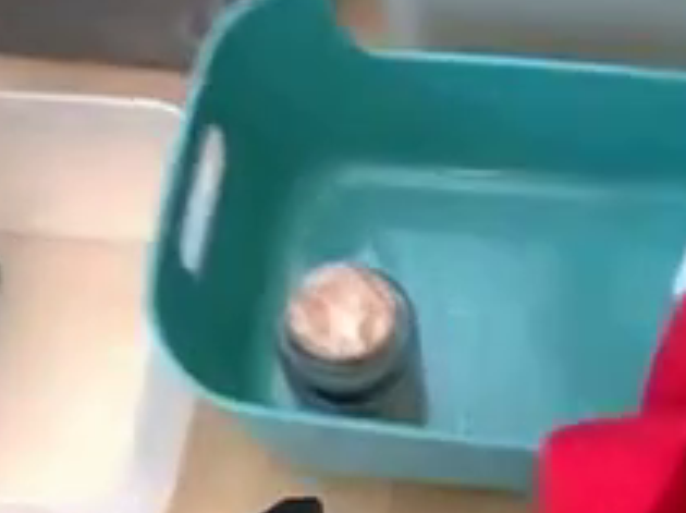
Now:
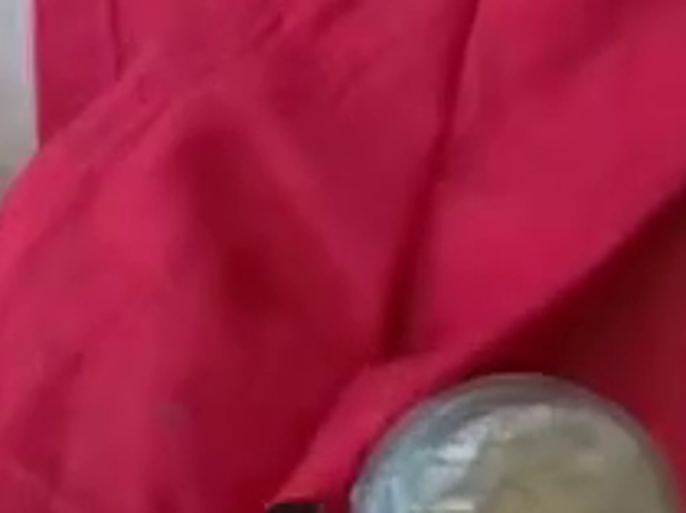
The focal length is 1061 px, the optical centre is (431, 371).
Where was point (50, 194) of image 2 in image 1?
out of view
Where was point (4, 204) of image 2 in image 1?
out of view
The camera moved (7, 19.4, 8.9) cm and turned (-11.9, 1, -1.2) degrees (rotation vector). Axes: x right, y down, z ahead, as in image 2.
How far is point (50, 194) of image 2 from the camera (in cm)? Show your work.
In image 1: out of view, so can't triangulate
Depth by eye ≈ 16.8 cm
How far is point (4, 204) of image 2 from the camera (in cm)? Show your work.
In image 1: out of view, so can't triangulate
Depth by eye ≈ 17.0 cm
